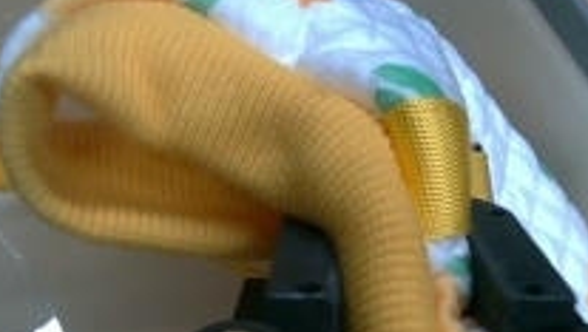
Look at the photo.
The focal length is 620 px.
**At what distance from the camera does point (512, 268) appear in mm? Answer in a sentence.**
From the look of it, point (512, 268) is 78 millimeters from the camera.

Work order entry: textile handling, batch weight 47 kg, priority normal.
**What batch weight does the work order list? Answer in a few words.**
47 kg

**Identify the one closer to the camera: the cloth @ (200, 140) or point (115, 268). Answer in a sentence.**
Comparing the cloth @ (200, 140) and point (115, 268), the smaller distance from the camera belongs to the cloth @ (200, 140).

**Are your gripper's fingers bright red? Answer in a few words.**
No, they're black.

**What's the camera's distance to point (370, 146) in mm? Tell me briefly.**
From the lens, point (370, 146) is about 84 millimeters away.

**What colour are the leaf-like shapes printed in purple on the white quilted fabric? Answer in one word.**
Green

**What's the range from the camera to point (154, 126) in mm? Tell me briefly.**
In camera coordinates, point (154, 126) has a depth of 88 millimeters.

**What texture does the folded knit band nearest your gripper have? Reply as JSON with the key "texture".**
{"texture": "ribbed"}

